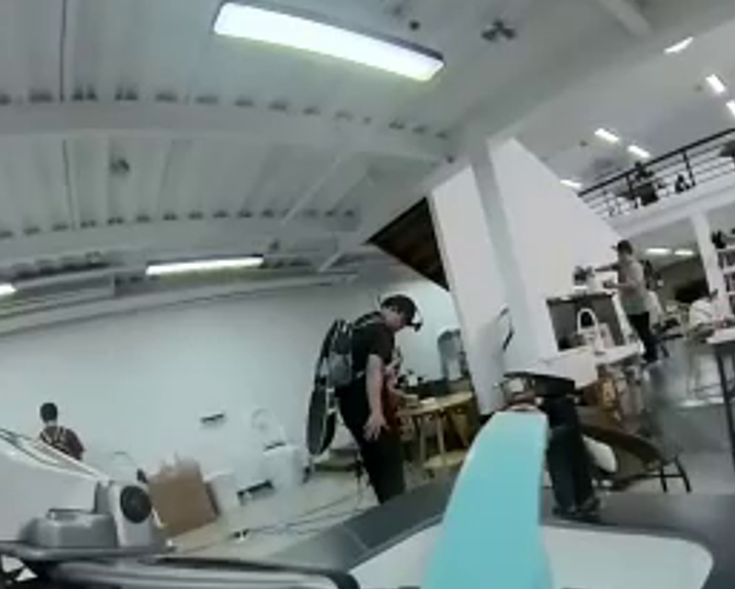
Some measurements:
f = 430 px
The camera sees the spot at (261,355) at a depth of 18 feet.
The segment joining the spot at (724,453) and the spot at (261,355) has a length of 16 feet.
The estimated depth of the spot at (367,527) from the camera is 2 feet.
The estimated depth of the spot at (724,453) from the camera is 6 feet.
